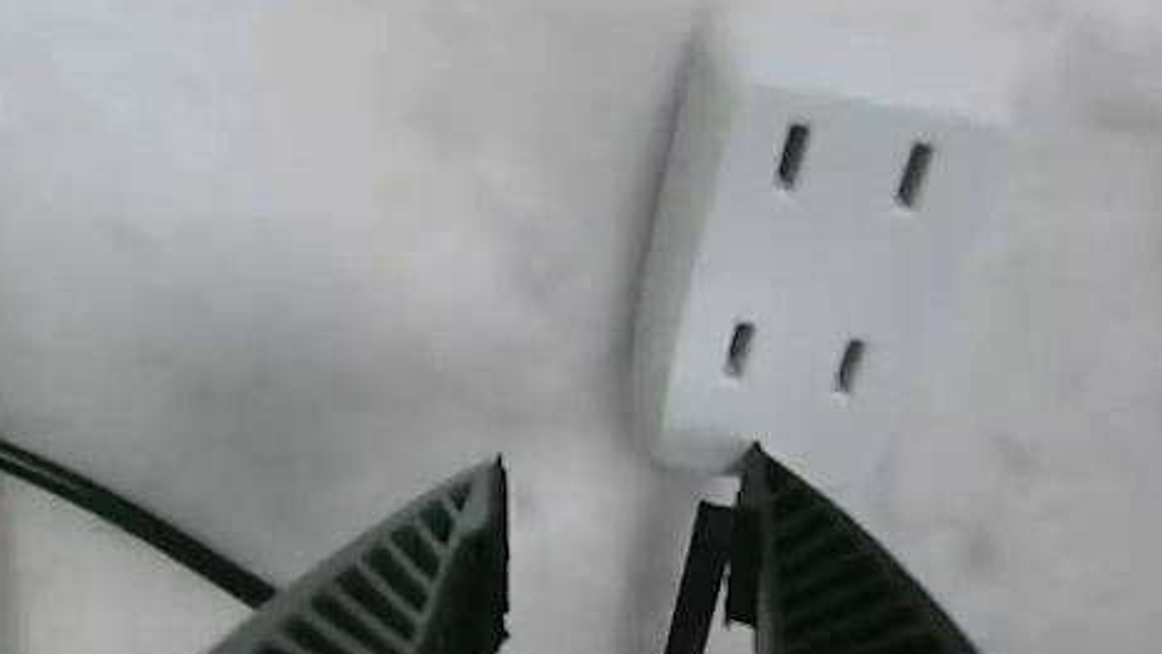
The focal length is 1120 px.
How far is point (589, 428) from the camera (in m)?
0.15
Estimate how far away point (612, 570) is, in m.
0.16
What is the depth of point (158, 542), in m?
0.15
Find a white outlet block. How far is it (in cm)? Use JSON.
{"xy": [834, 156], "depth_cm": 12.2}
